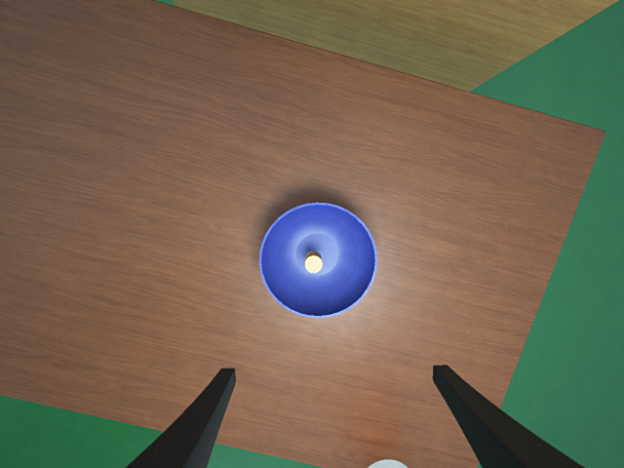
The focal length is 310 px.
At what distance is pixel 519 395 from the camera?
4.269 ft

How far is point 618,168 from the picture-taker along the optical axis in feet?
3.845

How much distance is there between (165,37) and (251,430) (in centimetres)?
60.7

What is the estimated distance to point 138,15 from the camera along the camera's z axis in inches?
16.65

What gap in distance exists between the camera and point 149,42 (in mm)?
428

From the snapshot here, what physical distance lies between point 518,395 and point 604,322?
1.479 ft

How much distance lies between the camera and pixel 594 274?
1230 millimetres

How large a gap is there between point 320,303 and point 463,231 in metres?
0.241

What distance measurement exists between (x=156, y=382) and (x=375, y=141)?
1.661 ft

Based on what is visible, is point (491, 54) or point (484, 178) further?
point (491, 54)

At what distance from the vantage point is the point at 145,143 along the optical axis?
0.447 metres

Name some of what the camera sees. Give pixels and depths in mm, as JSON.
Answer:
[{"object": "cylinder", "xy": [313, 261], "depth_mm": 431}, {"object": "bowl", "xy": [336, 252], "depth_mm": 468}]

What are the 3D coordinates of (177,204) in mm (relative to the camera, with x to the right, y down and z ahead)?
(-197, -44, 460)

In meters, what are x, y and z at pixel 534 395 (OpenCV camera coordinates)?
(0.929, 0.673, 1.302)

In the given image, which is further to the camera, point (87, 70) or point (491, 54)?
point (491, 54)

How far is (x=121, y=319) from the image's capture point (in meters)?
0.484

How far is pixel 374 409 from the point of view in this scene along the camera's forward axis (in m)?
0.510
